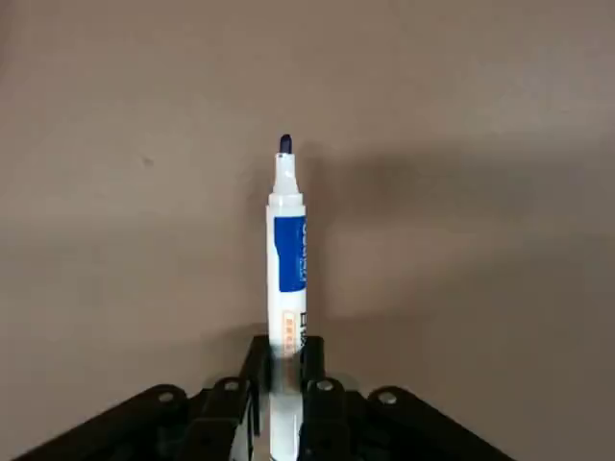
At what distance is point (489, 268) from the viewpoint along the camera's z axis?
16.3 centimetres

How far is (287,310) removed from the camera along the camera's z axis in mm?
134

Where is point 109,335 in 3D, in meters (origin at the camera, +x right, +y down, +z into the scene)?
(-0.093, 0.047, 0.173)

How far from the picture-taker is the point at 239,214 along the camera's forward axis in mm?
164

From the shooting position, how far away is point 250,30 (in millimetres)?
154

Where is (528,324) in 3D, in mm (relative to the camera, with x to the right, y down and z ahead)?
(98, 40, 166)

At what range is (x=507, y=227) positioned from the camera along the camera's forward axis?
0.16 metres

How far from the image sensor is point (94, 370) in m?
0.17

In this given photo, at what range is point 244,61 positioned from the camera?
155mm

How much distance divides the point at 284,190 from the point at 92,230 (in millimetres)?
97

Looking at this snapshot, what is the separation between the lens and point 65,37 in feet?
0.51

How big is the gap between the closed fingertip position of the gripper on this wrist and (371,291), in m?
0.04

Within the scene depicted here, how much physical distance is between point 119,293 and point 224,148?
82mm

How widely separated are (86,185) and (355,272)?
0.410 feet

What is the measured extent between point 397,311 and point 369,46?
114 mm

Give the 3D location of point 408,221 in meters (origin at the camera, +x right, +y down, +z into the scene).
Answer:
(0.043, -0.006, 0.162)

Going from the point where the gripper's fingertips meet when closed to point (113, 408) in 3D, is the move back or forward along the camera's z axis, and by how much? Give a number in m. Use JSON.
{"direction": "back", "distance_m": 0.058}

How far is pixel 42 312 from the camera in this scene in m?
0.17

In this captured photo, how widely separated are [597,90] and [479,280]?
92 mm

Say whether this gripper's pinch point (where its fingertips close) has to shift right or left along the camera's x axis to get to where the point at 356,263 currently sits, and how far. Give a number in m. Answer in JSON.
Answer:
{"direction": "right", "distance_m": 0.029}

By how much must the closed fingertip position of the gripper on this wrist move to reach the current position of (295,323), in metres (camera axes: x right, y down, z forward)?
(0.003, -0.019, -0.020)

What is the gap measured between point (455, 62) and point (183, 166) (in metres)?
0.12
